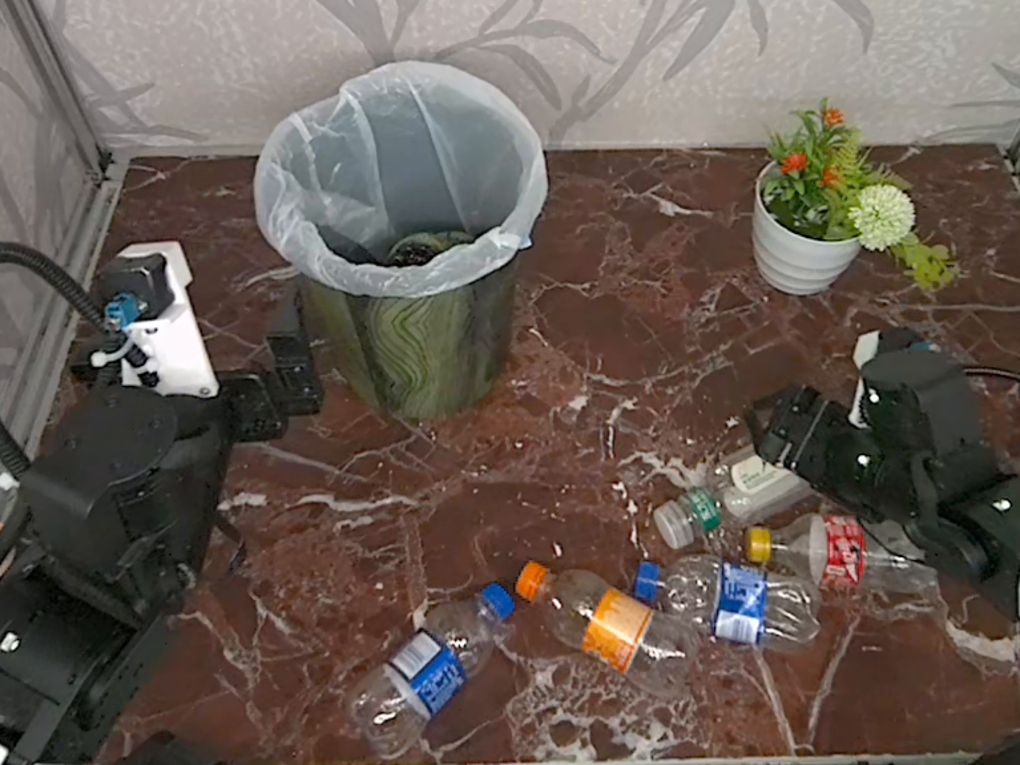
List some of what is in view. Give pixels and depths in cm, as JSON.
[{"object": "white pot with artificial flowers", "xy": [822, 196], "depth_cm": 99.5}]
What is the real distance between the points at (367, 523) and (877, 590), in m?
0.471
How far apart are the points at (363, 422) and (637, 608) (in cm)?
33.4
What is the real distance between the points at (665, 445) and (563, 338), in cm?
16.0
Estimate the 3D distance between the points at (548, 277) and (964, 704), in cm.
56.6
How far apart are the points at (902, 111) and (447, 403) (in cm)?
69.5
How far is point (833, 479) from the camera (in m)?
0.745
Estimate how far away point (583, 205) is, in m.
1.187
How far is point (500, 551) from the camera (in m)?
0.907
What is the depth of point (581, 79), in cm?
119.6
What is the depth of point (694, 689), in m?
0.829
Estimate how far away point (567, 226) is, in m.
1.159
